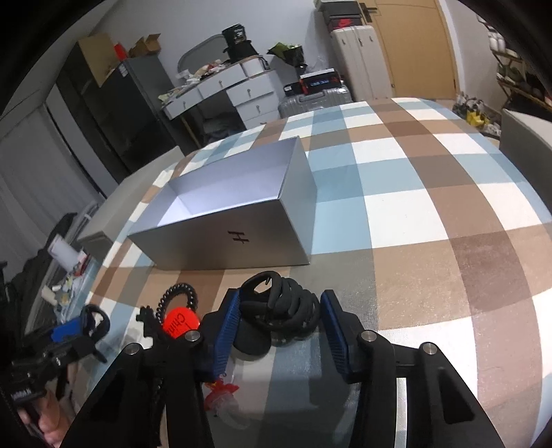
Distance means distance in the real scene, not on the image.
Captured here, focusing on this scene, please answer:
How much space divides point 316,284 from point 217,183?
165 millimetres

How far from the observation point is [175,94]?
4.420ft

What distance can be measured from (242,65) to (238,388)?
5.602ft

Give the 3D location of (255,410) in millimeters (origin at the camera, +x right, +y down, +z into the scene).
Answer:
(-16, 106, 100)

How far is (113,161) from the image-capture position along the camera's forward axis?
1897 millimetres

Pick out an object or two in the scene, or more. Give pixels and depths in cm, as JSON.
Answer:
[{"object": "checked tablecloth", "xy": [414, 214], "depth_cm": 15.4}, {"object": "open grey box", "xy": [221, 238], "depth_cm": 15.5}]

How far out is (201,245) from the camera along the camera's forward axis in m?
0.168

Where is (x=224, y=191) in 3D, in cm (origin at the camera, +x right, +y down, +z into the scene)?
(-6.8, -5.8, 24.3)

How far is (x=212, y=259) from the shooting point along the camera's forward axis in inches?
7.15

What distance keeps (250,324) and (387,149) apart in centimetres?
25.2

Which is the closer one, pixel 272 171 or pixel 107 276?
pixel 272 171

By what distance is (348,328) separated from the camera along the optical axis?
8.2 cm

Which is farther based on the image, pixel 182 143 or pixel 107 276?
pixel 182 143

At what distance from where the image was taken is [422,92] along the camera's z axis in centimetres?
131.9

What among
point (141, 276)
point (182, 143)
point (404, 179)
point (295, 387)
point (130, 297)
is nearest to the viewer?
point (295, 387)

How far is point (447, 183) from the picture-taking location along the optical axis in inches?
6.26

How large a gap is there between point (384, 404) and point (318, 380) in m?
0.071

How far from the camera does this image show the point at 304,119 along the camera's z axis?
41.6 centimetres
